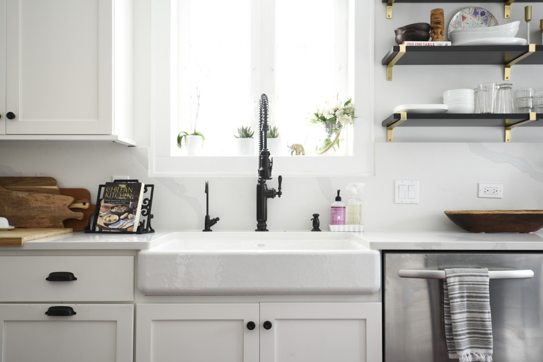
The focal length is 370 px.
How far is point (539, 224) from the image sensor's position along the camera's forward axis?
1.65 meters

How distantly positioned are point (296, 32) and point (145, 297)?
5.36 feet

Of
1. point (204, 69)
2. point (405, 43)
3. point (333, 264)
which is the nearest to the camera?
point (333, 264)

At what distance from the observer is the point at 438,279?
54.4 inches

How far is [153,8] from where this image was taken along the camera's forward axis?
1973 mm

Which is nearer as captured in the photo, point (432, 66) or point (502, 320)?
point (502, 320)

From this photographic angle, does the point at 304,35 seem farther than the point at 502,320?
Yes

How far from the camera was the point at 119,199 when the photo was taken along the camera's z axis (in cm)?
177

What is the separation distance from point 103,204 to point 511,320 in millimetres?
1780

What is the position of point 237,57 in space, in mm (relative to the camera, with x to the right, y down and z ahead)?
(-198, -718, 2152)

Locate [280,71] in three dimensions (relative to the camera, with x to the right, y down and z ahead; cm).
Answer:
(5, -63, 214)

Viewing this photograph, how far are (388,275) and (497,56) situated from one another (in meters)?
1.27

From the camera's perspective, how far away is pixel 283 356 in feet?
4.47

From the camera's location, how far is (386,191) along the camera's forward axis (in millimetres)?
1952

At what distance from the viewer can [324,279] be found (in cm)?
133

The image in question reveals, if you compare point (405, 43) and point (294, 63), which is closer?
point (405, 43)

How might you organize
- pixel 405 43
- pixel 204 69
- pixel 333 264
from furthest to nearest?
1. pixel 204 69
2. pixel 405 43
3. pixel 333 264

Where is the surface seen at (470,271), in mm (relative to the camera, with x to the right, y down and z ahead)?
(728, 330, 1355)

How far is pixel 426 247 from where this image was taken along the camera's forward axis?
1.40 m

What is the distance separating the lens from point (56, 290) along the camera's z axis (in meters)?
1.38

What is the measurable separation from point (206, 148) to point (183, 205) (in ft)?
1.21

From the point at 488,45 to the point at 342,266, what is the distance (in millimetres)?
1304

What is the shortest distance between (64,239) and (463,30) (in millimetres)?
2061
